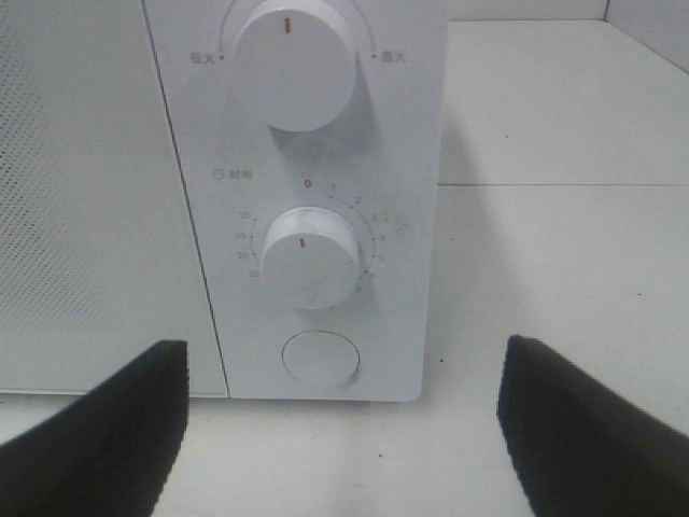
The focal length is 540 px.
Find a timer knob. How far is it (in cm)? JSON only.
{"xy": [313, 260], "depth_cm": 19.4}
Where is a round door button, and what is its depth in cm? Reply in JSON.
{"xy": [320, 359], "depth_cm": 24.6}
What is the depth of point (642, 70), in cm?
73.0
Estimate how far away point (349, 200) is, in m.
0.20
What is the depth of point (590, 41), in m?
0.86
